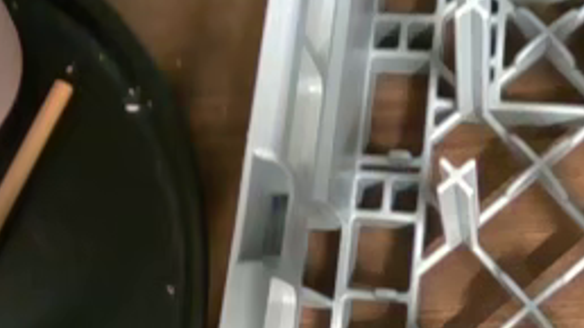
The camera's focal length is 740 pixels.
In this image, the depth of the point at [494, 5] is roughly 30.1 centimeters.
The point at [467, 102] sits 27.8 centimeters from the camera.
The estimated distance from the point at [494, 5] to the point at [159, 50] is 15.2 centimeters.
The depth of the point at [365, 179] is 28.7 centimeters.
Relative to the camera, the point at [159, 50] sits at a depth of 35.1 centimeters.
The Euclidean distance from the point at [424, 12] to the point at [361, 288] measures 12.3 centimeters.
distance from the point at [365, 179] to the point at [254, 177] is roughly 8.6 centimeters
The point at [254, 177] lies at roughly 21.1 centimeters from the camera.
